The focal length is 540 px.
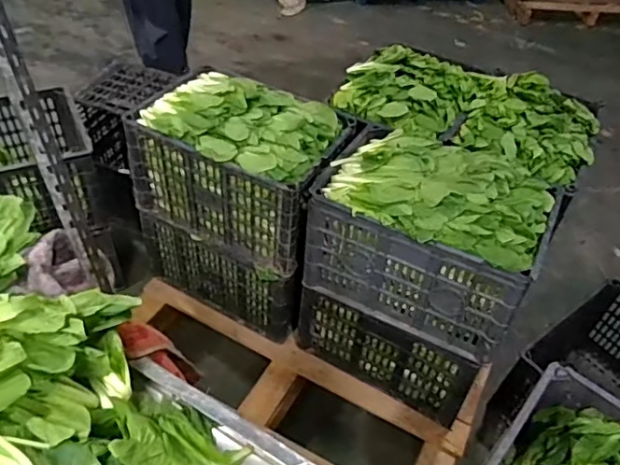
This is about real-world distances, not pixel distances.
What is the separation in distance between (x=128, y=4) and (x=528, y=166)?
1556 mm

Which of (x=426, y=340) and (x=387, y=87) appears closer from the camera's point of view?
(x=426, y=340)

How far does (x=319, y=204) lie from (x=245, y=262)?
12.27 inches

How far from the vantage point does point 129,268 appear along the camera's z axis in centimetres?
190.1

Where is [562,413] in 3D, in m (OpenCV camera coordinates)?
(0.485, 0.346, 1.020)

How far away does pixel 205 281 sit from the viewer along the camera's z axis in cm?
153.0

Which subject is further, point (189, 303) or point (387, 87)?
point (189, 303)

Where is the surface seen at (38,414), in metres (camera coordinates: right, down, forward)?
(-0.276, 0.185, 0.555)

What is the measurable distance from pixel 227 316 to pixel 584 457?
963mm

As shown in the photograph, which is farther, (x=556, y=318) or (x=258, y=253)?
(x=556, y=318)

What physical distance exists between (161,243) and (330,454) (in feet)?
2.459

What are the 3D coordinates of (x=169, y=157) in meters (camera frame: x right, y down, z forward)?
(-0.329, -0.177, 1.272)

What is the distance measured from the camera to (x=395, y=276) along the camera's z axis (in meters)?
1.166

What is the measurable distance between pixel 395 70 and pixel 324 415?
3.173ft

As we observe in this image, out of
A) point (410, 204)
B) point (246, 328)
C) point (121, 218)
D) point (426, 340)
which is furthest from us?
point (121, 218)

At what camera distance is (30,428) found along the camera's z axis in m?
0.536

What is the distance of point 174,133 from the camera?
121.7 cm

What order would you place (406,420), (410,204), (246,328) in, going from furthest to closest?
1. (246,328)
2. (406,420)
3. (410,204)

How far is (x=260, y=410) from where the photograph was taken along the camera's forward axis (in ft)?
4.729

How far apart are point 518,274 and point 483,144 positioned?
41.6cm

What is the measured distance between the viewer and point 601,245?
6.521 feet

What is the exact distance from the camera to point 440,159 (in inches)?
47.03

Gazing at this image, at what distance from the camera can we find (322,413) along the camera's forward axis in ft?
4.856
